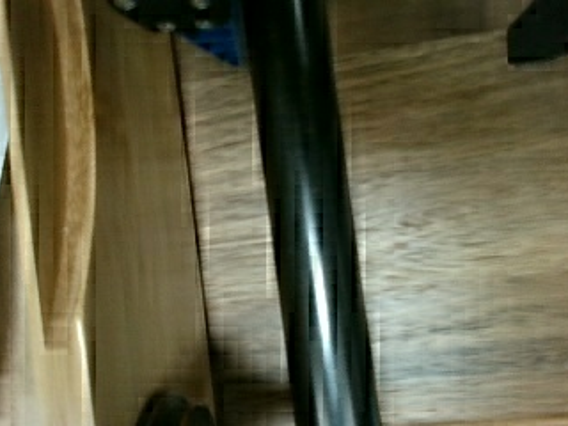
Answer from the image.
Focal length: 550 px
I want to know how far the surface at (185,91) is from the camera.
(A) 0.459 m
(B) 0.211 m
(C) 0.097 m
B
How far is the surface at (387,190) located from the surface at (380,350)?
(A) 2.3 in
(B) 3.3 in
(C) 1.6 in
A
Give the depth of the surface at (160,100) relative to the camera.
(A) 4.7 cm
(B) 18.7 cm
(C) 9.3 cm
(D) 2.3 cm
B
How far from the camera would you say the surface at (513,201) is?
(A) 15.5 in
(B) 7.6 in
B
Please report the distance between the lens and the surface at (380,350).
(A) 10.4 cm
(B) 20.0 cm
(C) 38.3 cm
B
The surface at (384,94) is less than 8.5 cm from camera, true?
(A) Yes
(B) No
B
